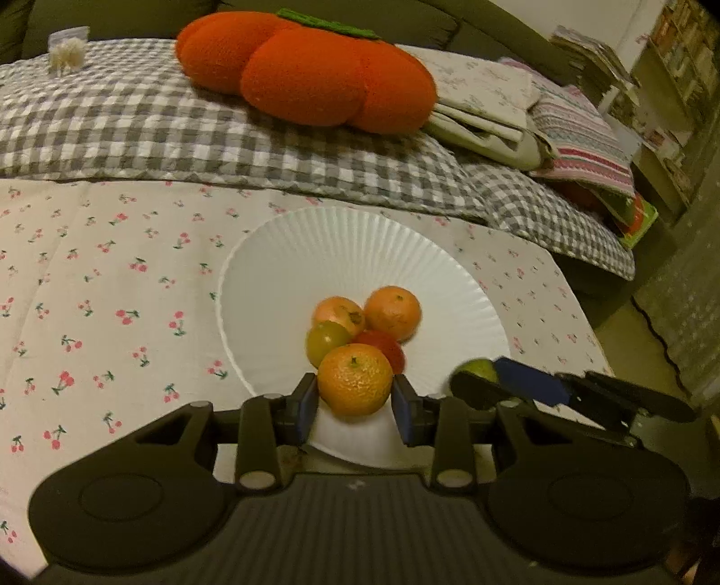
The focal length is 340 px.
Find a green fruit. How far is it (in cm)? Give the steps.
Pixel: (326, 336)
Edge pixels: (306, 354), (342, 326)
Size in pixels = sqrt((342 - 306)^2 + (354 - 326)^2) = 46 px
Real size ≈ 2.8 cm
Distance from the camera = focal length * real size / size in pixels = 340 * 2.8 / 46 = 20.7 cm
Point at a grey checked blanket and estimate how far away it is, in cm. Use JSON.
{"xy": [128, 116], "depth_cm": 24.6}
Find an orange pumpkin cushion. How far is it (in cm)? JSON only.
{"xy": [301, 74], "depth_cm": 26.4}
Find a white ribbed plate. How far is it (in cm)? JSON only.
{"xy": [306, 257], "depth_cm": 25.1}
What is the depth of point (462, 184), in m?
0.43
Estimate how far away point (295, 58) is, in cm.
25.8
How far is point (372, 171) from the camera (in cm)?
36.0
